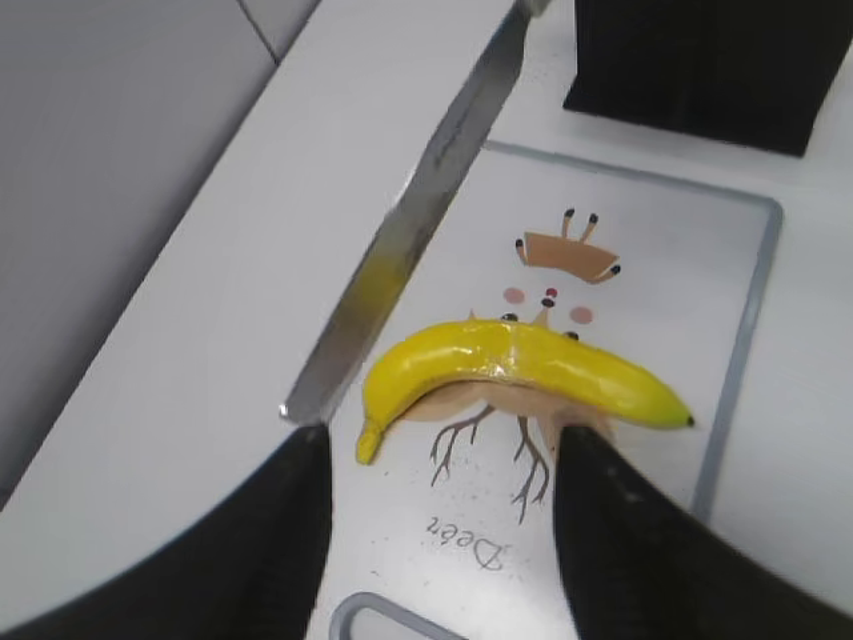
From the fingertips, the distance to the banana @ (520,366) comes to 9.6 inches.
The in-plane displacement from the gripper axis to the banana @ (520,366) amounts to 1.8 inches right and 3.4 inches down.
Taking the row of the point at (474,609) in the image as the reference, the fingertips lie above it.
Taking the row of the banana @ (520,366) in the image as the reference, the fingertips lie below it.
